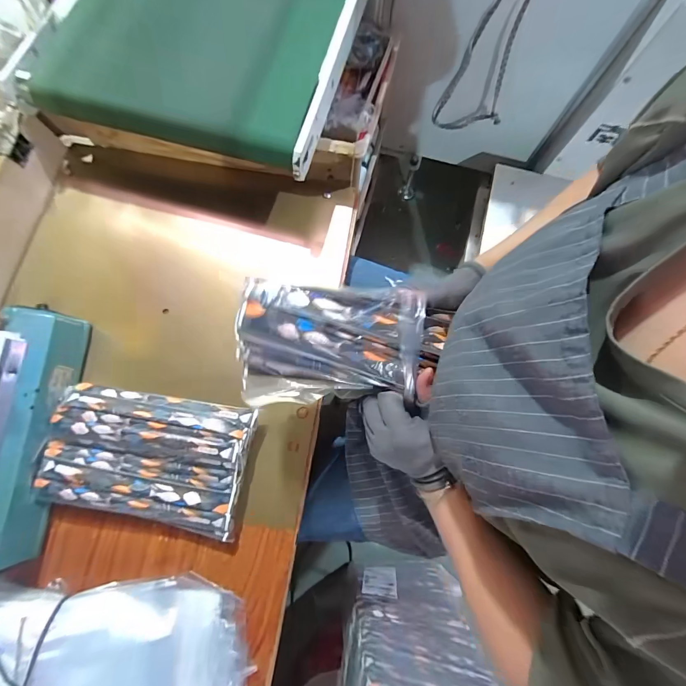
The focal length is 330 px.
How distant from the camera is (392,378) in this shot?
328 mm

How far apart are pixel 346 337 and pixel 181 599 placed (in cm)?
37.6

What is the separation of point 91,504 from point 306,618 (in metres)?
0.913

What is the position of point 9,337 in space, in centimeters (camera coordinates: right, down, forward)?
(-40.0, -0.7, 39.3)

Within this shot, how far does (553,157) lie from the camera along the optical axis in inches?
32.57

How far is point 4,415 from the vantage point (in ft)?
1.240

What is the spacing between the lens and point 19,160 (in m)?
0.485

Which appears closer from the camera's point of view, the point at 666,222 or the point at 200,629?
the point at 666,222

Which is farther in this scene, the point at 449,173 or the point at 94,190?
the point at 449,173

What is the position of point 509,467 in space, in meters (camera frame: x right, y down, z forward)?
(0.109, 0.081, 0.214)

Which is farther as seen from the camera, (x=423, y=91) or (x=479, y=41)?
(x=423, y=91)

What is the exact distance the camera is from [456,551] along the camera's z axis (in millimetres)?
309

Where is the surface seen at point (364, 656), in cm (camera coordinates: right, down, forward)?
(3.4, 49.9, 52.0)

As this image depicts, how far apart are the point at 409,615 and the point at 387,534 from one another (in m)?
0.321

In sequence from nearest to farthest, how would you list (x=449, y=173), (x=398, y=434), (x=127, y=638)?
(x=398, y=434) < (x=127, y=638) < (x=449, y=173)

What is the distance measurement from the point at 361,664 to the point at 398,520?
26.9 centimetres

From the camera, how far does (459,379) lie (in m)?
0.269

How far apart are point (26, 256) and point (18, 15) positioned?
66.9 cm

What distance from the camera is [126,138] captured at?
52.6 cm

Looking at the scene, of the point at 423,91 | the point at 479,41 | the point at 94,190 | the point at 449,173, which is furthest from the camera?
the point at 449,173

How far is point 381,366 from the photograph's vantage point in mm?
320

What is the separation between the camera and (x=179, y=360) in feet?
1.988

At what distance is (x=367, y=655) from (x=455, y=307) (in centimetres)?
56.9
